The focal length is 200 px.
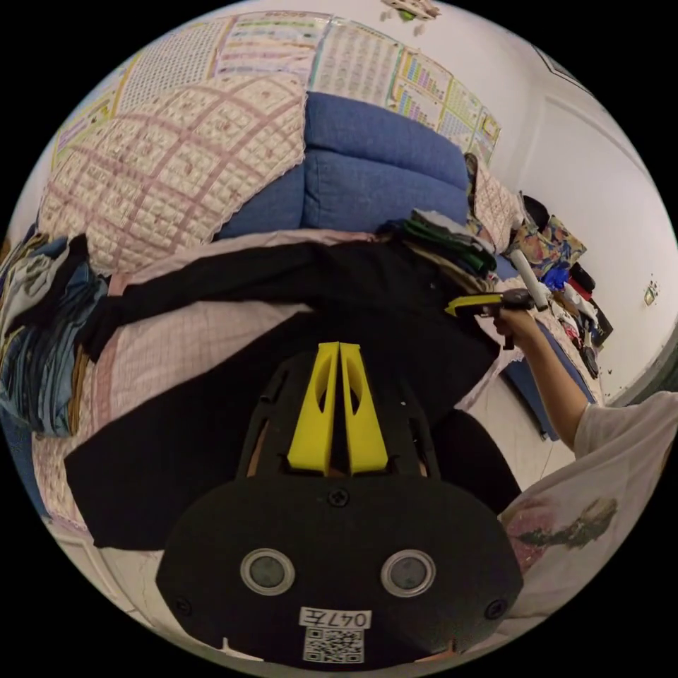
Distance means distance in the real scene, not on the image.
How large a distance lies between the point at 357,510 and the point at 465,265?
26.55 inches

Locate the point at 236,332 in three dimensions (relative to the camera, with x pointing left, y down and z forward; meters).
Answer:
(0.207, -0.025, 0.358)

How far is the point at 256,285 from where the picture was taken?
1.378ft

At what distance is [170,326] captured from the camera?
33.1 cm

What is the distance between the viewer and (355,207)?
0.636 metres

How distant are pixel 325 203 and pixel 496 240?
159.0 centimetres

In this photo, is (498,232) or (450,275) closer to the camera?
(450,275)

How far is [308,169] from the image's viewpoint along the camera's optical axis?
52.7 centimetres

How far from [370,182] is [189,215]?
63.6 cm

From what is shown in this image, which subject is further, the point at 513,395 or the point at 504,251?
the point at 504,251

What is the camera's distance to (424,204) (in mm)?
757

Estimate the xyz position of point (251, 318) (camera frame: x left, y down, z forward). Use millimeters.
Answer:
(187, -56, 384)

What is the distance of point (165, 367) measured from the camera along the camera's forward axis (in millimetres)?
284

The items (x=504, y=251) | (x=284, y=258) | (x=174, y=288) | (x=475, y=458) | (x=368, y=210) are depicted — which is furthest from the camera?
(x=504, y=251)

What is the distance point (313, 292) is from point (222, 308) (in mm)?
205

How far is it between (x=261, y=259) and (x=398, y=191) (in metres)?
0.650

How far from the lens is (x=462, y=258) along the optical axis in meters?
0.524

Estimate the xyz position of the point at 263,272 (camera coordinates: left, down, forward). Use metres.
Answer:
(0.191, -0.178, 0.443)

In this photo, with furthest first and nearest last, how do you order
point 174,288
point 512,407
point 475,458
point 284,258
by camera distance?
point 512,407, point 284,258, point 174,288, point 475,458

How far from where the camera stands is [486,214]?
1067mm

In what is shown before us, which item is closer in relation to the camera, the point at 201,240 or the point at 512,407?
the point at 201,240

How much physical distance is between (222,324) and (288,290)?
0.158 m

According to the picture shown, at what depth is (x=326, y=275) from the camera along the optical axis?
0.476 meters
